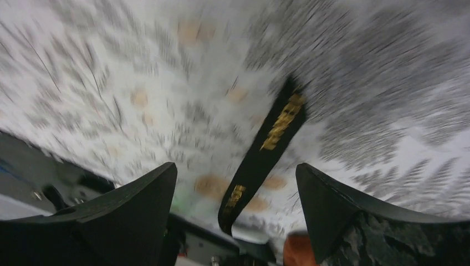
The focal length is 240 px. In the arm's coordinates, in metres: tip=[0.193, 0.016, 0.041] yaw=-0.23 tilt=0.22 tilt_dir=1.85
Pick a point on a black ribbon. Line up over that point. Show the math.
Black ribbon: at (286, 117)
Where the gripper would land: (241, 130)
Offset right in the image ≈ 0.031 m
Offset up in the image ≈ 0.014 m
Image right, in the arm's axes = (cos(yaw), sin(yaw)) = (cos(-0.23), sin(-0.23)) = (0.974, -0.228)
Image up, in the arm's axes = (-sin(yaw), cos(yaw)) = (0.228, 0.974)
Move = offset right * image right + offset up * image up = 0.031 * (0.974, -0.228) + 0.014 * (0.228, 0.974) = (0.033, 0.007) m
New position = tip + move = (0.193, 0.016) + (0.033, 0.007) = (0.226, 0.023) m
Length of the move = sqrt(0.033^2 + 0.007^2) = 0.034 m
Lined up to begin with (within 0.02 m)? 0.034 >= 0.02, so no
